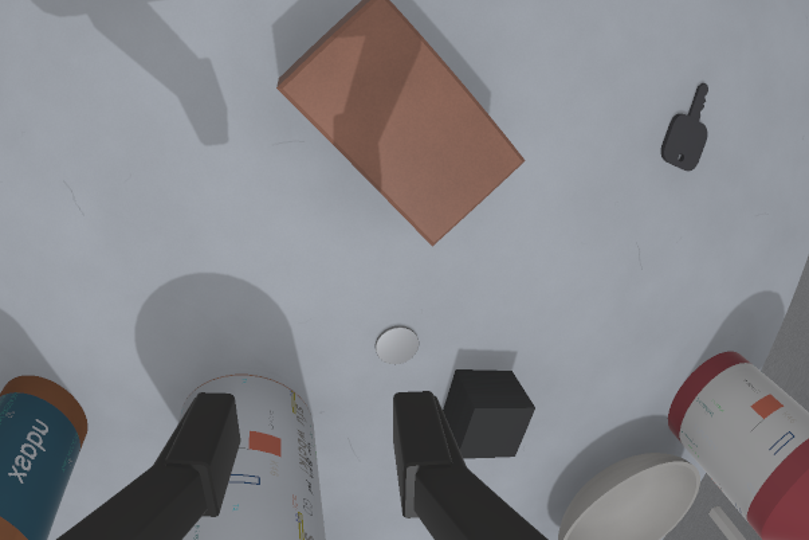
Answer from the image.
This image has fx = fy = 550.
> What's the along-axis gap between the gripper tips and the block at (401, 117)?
roughly 6.4 centimeters
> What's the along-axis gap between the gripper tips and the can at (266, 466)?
roughly 5.3 centimeters
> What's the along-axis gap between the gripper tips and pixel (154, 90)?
roughly 9.4 centimeters
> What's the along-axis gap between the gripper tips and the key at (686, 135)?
roughly 11.9 centimeters
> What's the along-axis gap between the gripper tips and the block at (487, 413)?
roughly 9.5 centimeters
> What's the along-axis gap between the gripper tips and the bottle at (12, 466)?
roughly 4.3 centimeters
